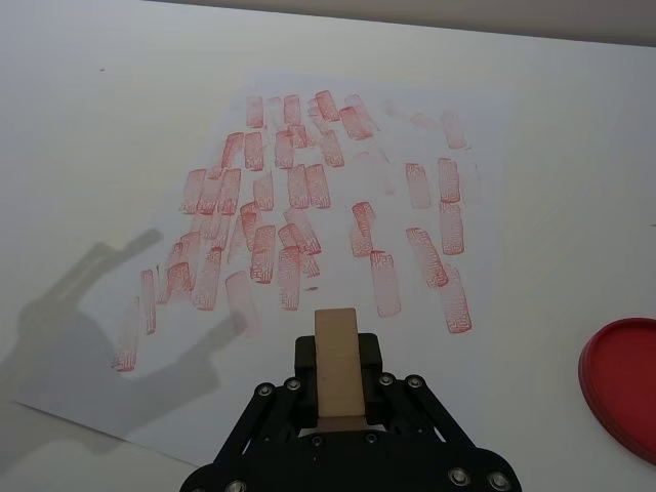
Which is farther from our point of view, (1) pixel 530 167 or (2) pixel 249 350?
(1) pixel 530 167

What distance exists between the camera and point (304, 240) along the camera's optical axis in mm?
248

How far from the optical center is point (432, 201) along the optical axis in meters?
0.251

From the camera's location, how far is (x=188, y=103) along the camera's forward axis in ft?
1.026

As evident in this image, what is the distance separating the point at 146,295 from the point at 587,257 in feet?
0.847

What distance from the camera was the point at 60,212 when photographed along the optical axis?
0.892 ft

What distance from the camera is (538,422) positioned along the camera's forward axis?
0.195 metres

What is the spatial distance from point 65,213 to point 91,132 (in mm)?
73

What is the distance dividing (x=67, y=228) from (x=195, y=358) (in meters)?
0.132

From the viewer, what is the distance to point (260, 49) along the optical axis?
0.335 meters

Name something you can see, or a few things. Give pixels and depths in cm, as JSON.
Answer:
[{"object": "stamp", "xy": [337, 362], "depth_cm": 16.0}, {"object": "paper", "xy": [338, 231], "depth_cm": 24.9}]

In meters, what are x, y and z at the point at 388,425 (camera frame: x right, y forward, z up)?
(0.022, 0.145, -0.065)

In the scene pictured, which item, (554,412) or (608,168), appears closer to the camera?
(554,412)

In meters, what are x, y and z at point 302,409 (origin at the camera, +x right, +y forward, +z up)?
(-0.009, 0.146, -0.059)

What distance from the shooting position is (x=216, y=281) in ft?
0.790

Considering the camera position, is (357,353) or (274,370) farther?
(274,370)

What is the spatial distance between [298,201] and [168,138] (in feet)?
0.379

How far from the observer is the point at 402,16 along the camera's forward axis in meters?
0.372
